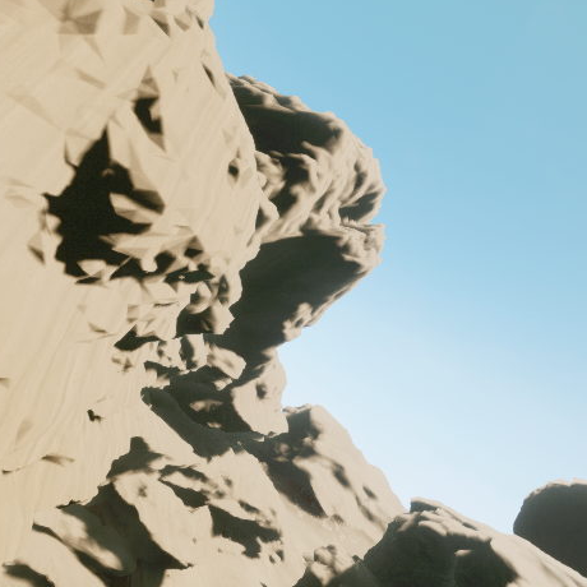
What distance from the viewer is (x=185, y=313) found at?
27.1 m

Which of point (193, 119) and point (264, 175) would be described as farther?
point (264, 175)

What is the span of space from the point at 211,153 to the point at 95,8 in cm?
673

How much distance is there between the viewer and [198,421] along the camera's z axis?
5055cm

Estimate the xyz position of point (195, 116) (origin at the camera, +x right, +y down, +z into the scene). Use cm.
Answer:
(-400, -723, 1582)

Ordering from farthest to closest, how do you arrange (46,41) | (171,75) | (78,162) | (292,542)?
(292,542) → (171,75) → (78,162) → (46,41)

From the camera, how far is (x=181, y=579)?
128 feet

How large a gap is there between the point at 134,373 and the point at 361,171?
32160 millimetres

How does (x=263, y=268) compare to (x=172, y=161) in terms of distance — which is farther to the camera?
(x=263, y=268)

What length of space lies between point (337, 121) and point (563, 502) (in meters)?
54.9

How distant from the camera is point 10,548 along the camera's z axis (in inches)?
395

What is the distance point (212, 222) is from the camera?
55.6 feet

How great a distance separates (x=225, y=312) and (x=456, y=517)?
125ft

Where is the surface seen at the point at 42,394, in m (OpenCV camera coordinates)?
(-7.22, 2.86, 11.57)

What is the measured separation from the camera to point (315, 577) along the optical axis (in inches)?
1659

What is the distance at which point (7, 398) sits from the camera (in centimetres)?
1046

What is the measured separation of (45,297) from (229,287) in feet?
54.5

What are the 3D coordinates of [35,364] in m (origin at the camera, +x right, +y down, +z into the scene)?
(-7.31, 1.95, 11.29)

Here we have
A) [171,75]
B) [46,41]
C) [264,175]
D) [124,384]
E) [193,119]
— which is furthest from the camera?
[264,175]

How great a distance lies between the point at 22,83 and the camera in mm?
9365

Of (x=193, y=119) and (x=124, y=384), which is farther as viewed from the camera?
(x=124, y=384)

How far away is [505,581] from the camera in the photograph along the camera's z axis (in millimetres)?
33448

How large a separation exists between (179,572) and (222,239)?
3579cm
